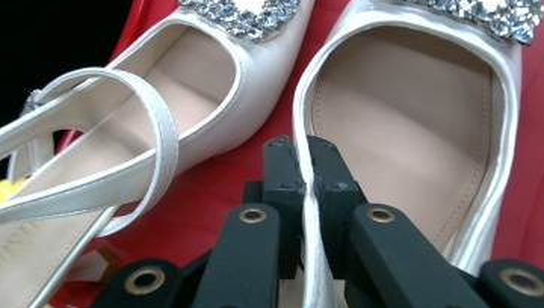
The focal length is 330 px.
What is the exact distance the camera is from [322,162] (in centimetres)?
9.4

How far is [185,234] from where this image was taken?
7.07 inches

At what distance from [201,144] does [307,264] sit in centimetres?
7.6

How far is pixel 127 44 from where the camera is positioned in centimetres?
20.9

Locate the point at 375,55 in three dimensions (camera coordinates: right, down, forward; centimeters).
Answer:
(4.6, -4.4, 14.6)

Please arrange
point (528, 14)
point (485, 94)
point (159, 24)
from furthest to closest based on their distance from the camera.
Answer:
point (159, 24)
point (485, 94)
point (528, 14)

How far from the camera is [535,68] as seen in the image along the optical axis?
0.435 feet

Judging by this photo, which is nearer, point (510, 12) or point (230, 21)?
point (510, 12)

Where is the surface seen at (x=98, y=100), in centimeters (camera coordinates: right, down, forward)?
(-8.4, -2.6, 15.7)

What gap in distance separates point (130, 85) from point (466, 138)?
129 millimetres

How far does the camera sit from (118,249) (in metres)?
0.19

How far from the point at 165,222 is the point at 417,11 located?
0.16 meters

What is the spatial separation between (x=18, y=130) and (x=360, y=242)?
0.471 ft

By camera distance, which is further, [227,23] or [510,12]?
[227,23]

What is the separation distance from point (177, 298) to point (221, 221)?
120 millimetres

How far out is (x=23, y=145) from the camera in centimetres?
13.9

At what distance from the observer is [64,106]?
14.6 centimetres

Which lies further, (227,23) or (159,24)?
(159,24)

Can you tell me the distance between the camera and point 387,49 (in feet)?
0.47

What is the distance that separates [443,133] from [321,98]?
0.06 m

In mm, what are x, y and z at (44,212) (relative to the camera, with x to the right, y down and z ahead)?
(-78, 20, 111)

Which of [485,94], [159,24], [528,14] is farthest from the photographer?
[159,24]

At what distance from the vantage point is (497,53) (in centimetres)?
9.5
